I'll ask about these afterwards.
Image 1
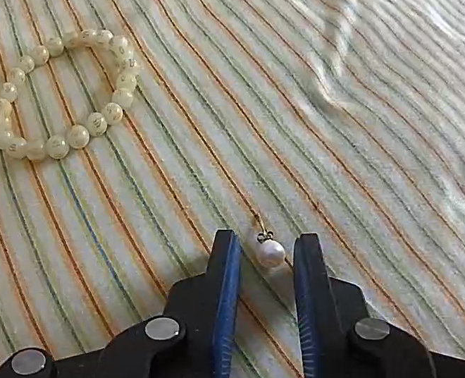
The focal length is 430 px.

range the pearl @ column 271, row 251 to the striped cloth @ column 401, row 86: 10 cm
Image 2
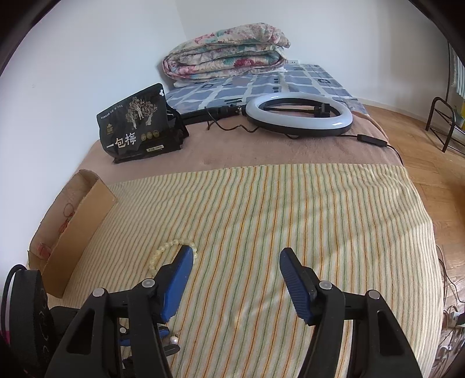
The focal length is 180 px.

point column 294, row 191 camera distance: 23 cm
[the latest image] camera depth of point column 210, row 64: 80 cm
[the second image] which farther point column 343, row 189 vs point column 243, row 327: Point column 343, row 189
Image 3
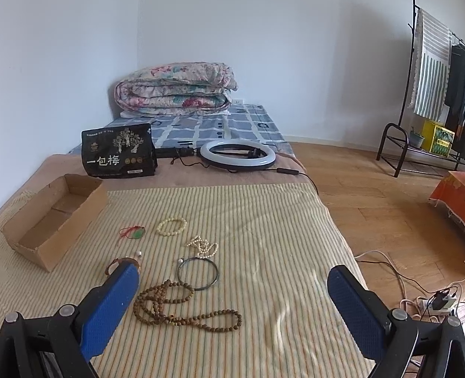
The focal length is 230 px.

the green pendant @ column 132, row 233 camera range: 44 cm
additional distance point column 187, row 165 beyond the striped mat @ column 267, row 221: 22 cm
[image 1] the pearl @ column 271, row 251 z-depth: 13 cm
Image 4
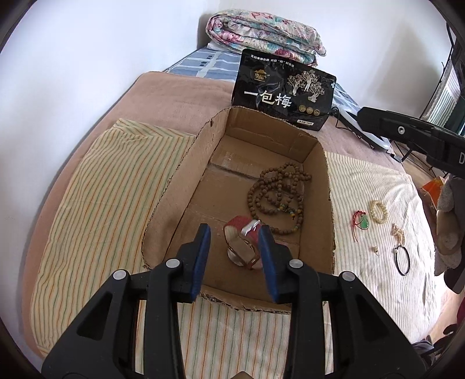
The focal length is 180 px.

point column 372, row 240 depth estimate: 24 cm
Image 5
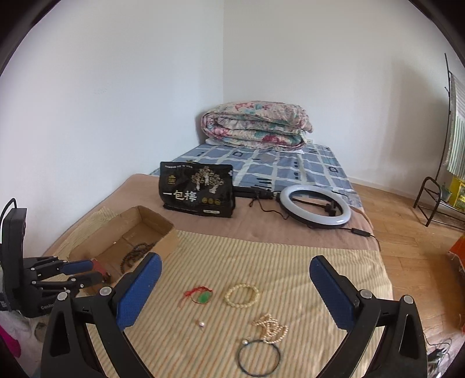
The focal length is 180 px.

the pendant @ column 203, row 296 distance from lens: 31 cm
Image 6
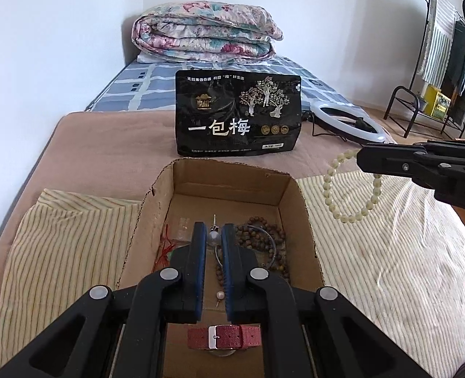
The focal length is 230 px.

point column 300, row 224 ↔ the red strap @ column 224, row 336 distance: 15 cm
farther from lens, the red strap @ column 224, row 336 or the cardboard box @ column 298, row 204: The cardboard box
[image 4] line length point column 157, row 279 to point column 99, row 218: 19 cm
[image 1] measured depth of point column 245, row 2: 19 cm
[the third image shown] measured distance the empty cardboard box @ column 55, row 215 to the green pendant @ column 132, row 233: 24 cm
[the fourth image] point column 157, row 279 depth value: 6 cm
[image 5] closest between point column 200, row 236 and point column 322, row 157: Point column 200, row 236
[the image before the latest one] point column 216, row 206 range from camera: 51 cm
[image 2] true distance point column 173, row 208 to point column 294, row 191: 17 cm
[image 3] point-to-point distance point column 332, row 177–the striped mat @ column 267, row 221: 112 cm
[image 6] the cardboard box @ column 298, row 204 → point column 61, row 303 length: 30 cm
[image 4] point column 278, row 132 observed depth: 29 cm
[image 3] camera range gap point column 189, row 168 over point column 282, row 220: 20 cm
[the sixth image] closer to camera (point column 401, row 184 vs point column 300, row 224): Point column 300, row 224
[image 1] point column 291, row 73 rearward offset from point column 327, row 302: 8 cm
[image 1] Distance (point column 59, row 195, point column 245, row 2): 12 cm
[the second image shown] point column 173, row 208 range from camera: 25 cm
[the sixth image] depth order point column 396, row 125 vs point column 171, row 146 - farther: Point column 396, row 125
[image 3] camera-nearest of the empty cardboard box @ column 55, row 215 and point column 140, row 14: The empty cardboard box @ column 55, row 215
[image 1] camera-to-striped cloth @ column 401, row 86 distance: 17 cm
